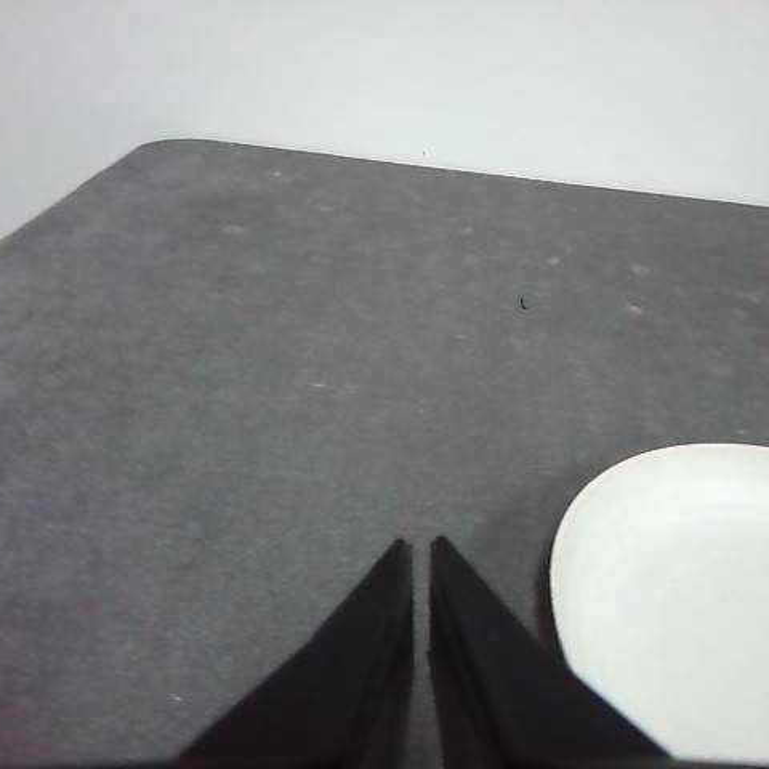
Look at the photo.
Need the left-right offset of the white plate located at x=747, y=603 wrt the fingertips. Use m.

0.126 meters right

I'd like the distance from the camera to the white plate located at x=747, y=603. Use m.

Roughly 0.285 meters

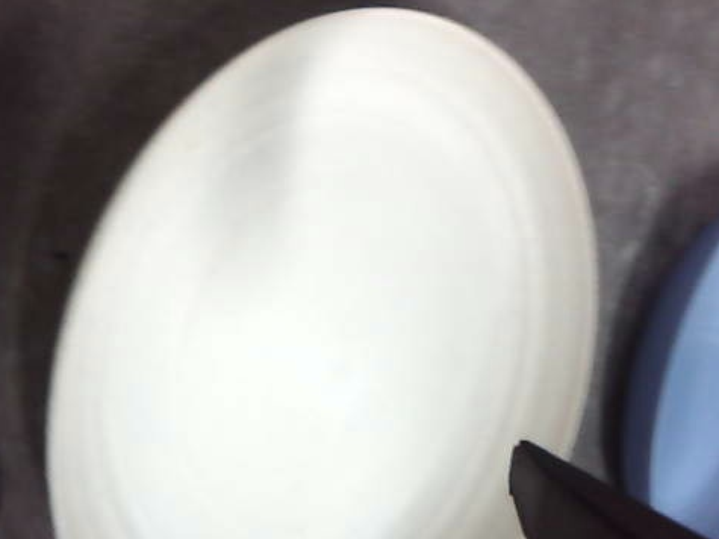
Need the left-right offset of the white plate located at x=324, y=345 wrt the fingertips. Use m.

0.020 meters right

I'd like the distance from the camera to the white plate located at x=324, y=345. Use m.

Roughly 0.218 meters

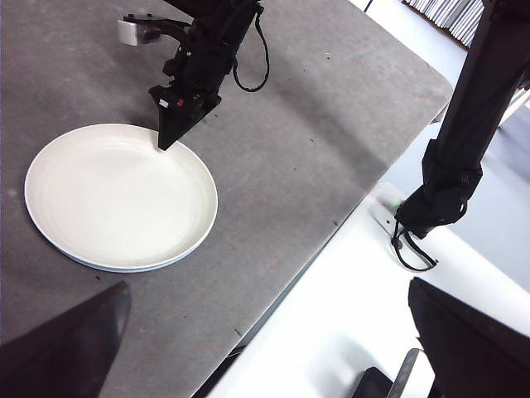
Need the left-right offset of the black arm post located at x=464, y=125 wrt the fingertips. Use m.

0.242 meters right

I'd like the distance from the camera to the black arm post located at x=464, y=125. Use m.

Roughly 0.475 meters

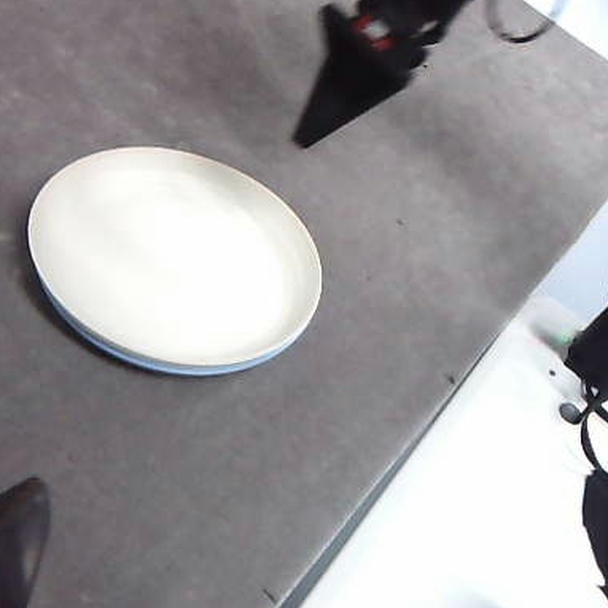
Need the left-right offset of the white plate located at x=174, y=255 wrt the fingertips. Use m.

0.108 meters left

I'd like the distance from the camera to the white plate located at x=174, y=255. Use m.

Roughly 0.534 meters

